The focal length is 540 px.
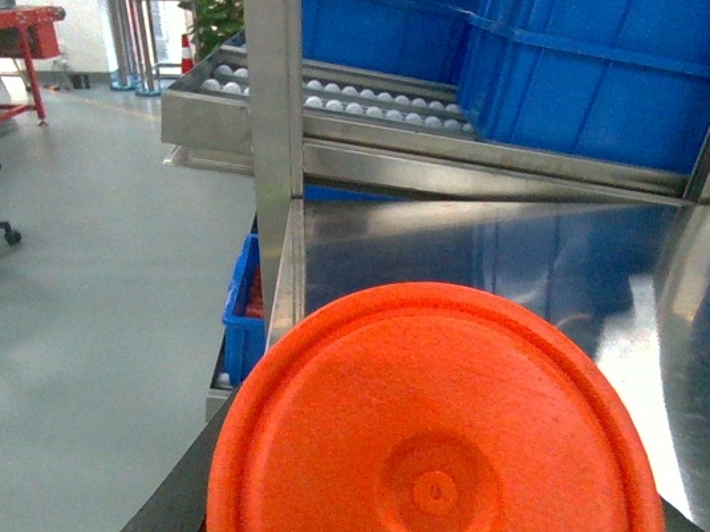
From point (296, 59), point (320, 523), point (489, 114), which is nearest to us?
point (320, 523)

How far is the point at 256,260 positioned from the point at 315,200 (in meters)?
0.500

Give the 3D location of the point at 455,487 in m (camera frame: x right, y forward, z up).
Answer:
(0.012, 0.063, -0.026)

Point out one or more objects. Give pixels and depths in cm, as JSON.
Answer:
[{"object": "capacitor", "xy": [437, 458], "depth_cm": 6.3}]

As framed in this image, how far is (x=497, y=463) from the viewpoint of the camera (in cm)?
6.3

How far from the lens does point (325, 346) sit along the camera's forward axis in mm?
64

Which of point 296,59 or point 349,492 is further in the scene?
point 296,59

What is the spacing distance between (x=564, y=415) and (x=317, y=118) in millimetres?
723

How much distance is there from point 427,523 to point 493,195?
2.435 ft

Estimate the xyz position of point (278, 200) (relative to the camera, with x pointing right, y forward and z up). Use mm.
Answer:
(-107, 737, 90)

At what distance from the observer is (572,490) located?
0.203 ft

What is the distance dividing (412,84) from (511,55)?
1.361 feet

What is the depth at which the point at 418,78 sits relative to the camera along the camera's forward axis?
4.024 ft

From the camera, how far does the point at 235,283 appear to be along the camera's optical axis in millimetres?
1082

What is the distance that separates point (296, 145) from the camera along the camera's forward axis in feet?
2.309

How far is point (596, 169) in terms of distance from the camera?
792mm

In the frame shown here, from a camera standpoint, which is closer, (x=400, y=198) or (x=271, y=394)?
(x=271, y=394)

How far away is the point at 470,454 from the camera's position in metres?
0.063
